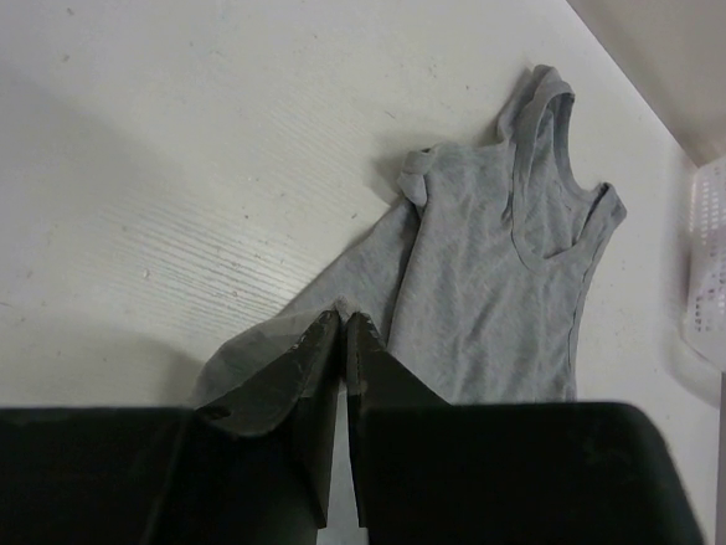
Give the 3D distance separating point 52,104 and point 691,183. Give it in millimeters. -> Around 806 millimeters, point to point.
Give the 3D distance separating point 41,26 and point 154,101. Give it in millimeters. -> Around 57 millimeters, point to point.
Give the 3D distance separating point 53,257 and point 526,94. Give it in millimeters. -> Around 415 millimeters, point to point.
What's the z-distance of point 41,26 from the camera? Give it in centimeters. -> Around 22.7 centimeters.
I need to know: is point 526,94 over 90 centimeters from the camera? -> No
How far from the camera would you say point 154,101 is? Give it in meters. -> About 0.257 meters.
